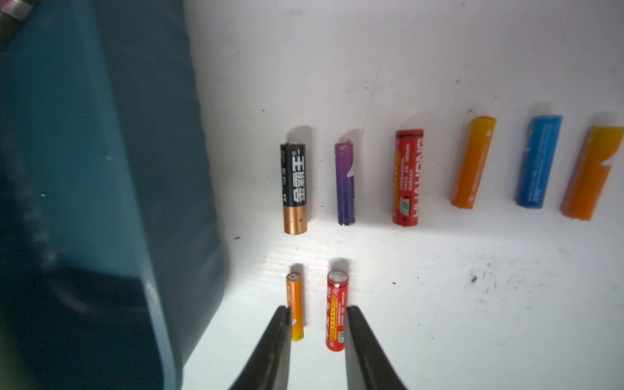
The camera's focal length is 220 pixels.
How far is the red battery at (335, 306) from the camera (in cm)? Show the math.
True size ≈ 5.2 cm
Edges: (333, 351), (338, 270)
Size in pixels = sqrt((338 - 333)^2 + (351 - 270)^2) = 81 px
Distance = focal length * true size / size in pixels = 220 * 5.2 / 81 = 14.1 cm
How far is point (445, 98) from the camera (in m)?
0.111
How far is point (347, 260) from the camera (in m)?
0.137
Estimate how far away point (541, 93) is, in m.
0.106
